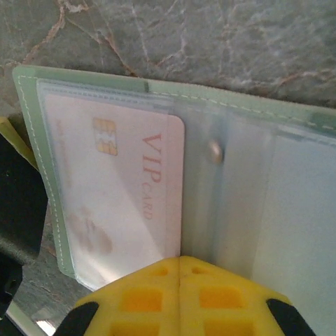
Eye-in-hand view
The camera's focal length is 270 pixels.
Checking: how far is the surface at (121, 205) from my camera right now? 0.100 m.
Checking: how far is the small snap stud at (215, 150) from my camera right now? 0.073 m.
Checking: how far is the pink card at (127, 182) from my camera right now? 0.093 m.
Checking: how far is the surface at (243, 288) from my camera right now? 0.068 m.
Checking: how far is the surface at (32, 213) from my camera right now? 0.118 m.
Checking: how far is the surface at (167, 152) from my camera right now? 0.081 m.
